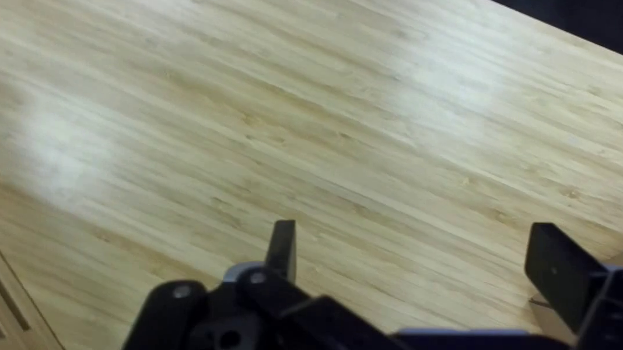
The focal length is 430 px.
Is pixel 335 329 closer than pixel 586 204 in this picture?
Yes

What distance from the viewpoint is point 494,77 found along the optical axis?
344 mm

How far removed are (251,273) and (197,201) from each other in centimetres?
23.0

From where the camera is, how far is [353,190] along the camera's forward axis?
13.08 inches

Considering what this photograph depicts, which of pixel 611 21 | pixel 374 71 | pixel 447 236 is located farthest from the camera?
pixel 611 21

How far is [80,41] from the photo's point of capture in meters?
0.35

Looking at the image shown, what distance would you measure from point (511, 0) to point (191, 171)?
132.0cm

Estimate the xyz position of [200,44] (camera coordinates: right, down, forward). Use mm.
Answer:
(-89, -105, 352)

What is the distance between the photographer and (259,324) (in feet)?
0.36

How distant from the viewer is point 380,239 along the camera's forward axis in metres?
0.33

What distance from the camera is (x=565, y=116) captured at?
13.31 inches

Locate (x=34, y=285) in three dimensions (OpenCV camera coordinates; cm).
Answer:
(-20.5, 8.2, 32.8)

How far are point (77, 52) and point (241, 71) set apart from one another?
0.13 m

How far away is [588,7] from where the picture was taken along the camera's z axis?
1306 millimetres

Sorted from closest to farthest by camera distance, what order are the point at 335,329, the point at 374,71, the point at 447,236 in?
the point at 335,329 < the point at 447,236 < the point at 374,71

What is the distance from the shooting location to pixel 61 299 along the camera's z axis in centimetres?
32.7

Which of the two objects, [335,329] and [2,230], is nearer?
[335,329]

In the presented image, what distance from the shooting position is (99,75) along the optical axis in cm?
35.0

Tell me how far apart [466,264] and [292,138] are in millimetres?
167

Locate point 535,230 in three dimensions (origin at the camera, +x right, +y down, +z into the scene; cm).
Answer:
(8.1, 2.0, 15.1)

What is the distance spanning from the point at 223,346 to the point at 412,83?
28.0 cm

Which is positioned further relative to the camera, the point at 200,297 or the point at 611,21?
the point at 611,21

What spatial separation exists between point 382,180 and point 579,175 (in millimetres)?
158
